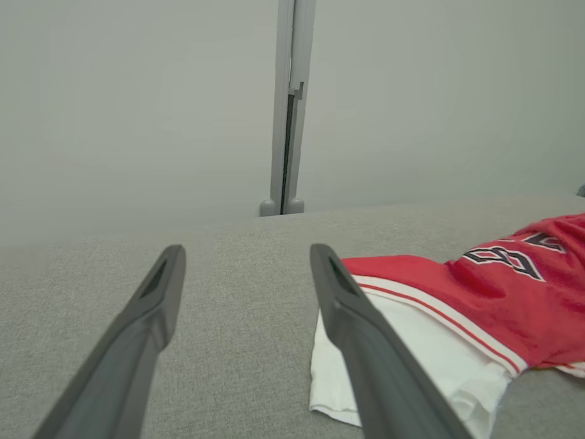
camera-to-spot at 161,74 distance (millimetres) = 576
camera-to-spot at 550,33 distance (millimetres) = 777
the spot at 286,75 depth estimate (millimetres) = 657
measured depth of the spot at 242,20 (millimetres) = 581
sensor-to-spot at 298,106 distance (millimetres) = 694
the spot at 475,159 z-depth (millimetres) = 904
